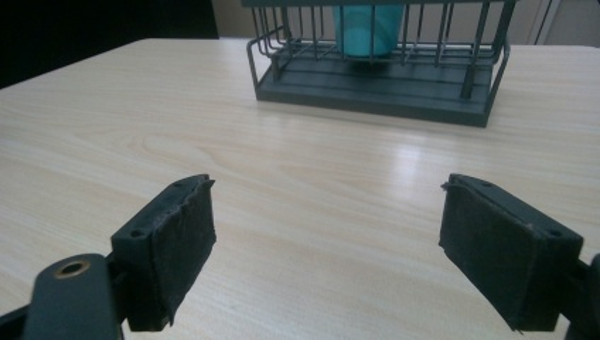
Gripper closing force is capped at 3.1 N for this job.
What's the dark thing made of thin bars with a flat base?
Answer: It's a wire rack, like a dish drying rack.
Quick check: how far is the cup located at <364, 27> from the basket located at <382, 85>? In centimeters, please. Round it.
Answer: 6 cm.
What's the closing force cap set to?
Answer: The closing force is capped at 3.1 N.
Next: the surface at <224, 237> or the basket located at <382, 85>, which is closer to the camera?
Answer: The surface at <224, 237>.
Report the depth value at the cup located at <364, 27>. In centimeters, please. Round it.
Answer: 29 cm.
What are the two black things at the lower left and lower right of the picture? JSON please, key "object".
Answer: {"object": "gripper fingers"}
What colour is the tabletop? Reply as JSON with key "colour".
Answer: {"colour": "light beige"}
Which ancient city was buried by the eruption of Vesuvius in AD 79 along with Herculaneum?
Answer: Pompeii
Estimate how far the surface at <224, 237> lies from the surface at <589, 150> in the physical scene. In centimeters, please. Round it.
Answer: 27 cm.
